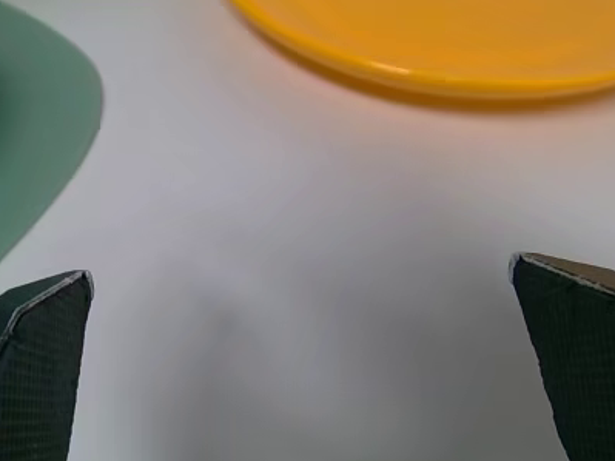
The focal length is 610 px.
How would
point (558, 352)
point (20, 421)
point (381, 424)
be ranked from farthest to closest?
point (381, 424) > point (558, 352) > point (20, 421)

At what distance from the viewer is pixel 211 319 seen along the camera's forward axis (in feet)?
0.475

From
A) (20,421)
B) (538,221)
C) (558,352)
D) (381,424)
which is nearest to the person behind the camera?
(20,421)

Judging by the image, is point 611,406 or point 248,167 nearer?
point 611,406

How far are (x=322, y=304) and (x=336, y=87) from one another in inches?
3.38

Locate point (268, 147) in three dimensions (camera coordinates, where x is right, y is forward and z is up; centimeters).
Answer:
(-1.2, 18.7, 2.5)

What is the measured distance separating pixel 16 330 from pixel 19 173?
126 millimetres

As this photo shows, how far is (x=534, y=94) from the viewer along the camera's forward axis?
0.618 ft

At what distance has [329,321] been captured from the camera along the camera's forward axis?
0.146 meters

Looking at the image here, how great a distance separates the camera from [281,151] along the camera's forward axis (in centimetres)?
18.6

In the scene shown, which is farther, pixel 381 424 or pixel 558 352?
pixel 381 424

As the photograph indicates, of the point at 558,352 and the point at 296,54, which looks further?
the point at 296,54

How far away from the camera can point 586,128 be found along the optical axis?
19.1 centimetres

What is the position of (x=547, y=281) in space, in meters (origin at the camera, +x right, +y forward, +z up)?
(0.036, 0.095, -0.008)

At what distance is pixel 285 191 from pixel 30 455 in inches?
4.61

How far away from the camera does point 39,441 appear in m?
0.071

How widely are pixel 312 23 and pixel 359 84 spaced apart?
0.107ft

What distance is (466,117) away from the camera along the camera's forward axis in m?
0.195

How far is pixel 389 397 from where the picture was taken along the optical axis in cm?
13.3

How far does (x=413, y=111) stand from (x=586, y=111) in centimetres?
5.1

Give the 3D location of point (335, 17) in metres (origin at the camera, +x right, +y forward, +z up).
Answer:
(0.009, 0.222, 0.076)

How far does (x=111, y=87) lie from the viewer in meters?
0.205

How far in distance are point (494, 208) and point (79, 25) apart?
16.4 centimetres
